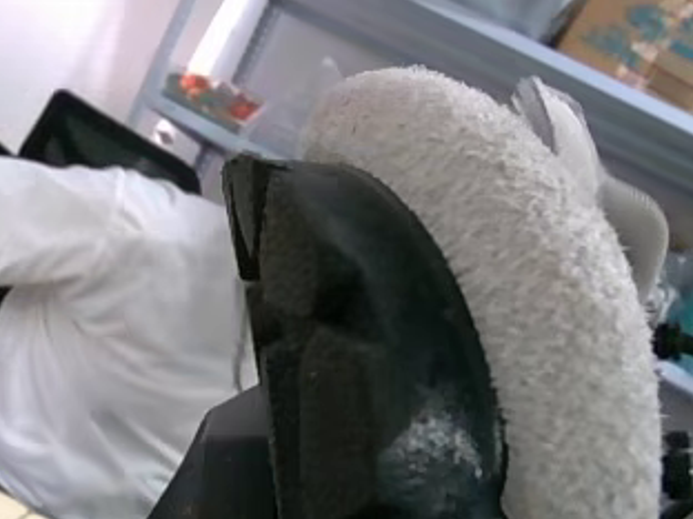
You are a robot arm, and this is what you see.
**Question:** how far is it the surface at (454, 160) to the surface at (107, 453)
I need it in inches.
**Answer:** ~34.7 inches

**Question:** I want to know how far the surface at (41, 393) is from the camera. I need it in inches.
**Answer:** ~34.9 inches

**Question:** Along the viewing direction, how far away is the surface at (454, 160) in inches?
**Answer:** ~2.6 inches

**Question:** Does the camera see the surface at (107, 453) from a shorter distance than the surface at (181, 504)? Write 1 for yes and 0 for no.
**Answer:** 0

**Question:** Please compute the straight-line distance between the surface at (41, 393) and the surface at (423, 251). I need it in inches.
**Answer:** ~35.2 inches

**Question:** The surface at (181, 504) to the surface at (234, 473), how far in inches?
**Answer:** ~0.2 inches

